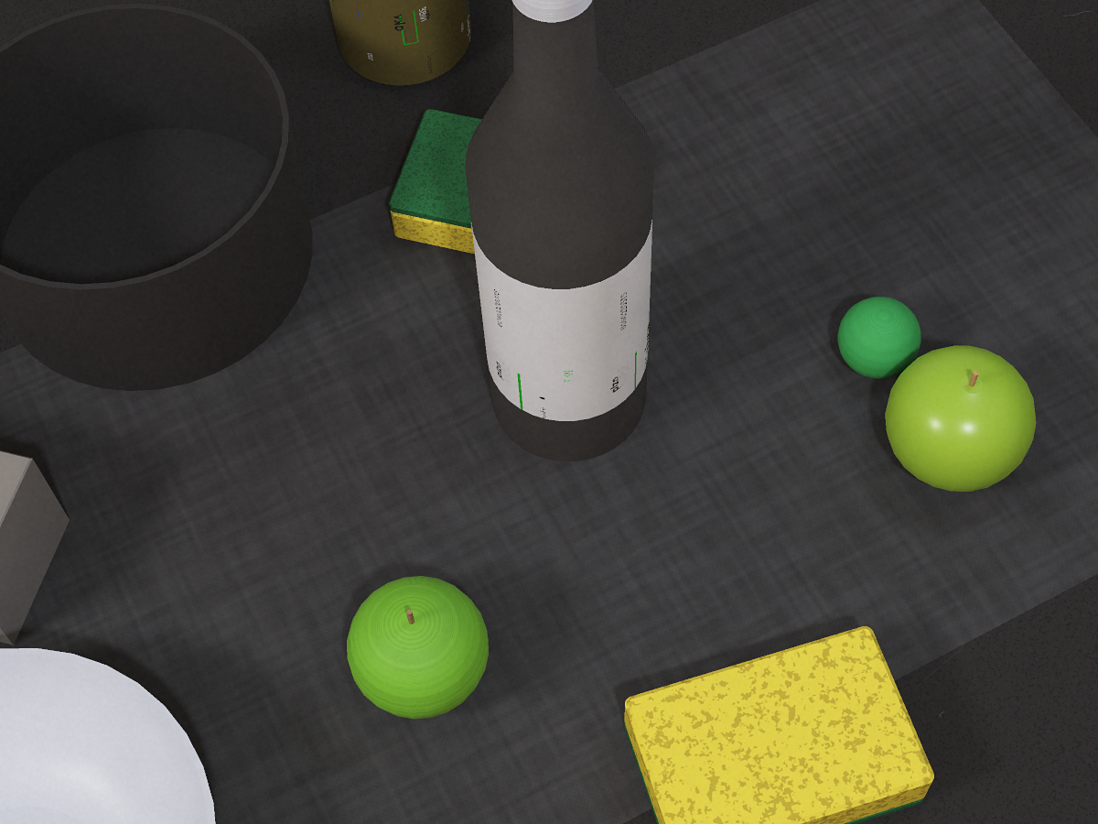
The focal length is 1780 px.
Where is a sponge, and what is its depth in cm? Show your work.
Pixel: (781, 740)
Edge pixels: (645, 789), (906, 710)
Span in the image = √((906 - 645)² + (789 - 710)²) = 273 px
Physical span ≈ 11.6 cm
Distance = focal length × physical span / span in the image = 1780 × 11.6 / 273 = 75.6 cm
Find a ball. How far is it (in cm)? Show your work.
Pixel: (879, 337)
Edge pixels: (850, 366), (908, 309)
Span in the image = √((908 - 850)² + (366 - 309)²) = 81 px
Physical span ≈ 3.8 cm
Distance = focal length × physical span / span in the image = 1780 × 3.8 / 81 = 83.5 cm
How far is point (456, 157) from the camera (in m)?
0.914
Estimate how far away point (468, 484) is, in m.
0.853
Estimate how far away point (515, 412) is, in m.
0.834
